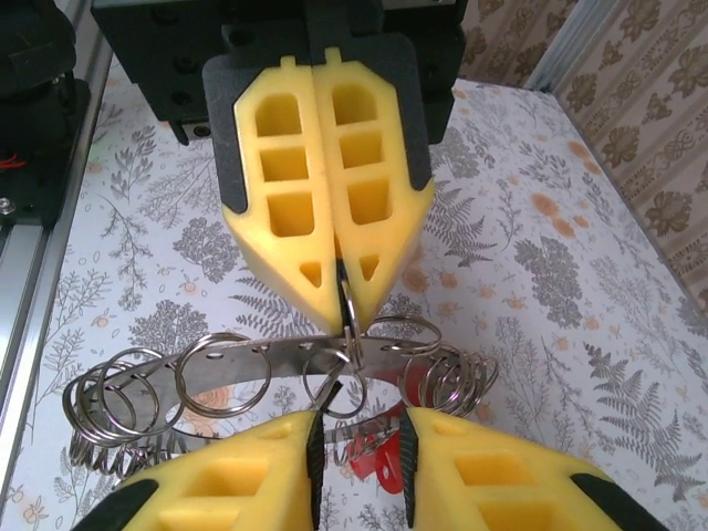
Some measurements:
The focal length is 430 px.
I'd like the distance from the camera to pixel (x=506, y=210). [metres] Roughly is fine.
Roughly 0.55 metres.
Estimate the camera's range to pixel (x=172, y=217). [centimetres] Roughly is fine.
41 centimetres or so.
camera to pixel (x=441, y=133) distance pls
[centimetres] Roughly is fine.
Roughly 16 centimetres.
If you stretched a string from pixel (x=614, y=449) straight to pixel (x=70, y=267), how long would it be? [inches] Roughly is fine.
Around 20 inches, point to point.
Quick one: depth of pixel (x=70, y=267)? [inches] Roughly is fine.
I'd estimate 14 inches.
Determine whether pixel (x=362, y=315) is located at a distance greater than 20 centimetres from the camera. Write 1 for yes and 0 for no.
0
